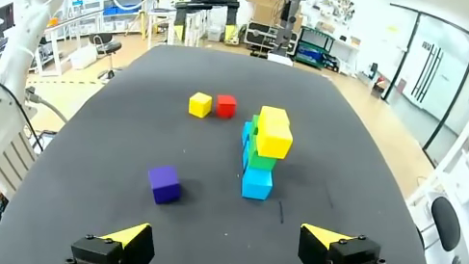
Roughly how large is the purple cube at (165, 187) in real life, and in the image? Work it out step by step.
True size ≈ 4.4 cm
Edge pixels: (160, 166), (170, 203)
Apparent size = √((170 − 160)² + (203 − 166)²) = 38 px
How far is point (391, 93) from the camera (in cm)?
363.0
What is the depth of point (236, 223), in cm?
22.4
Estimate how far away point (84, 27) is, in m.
2.960
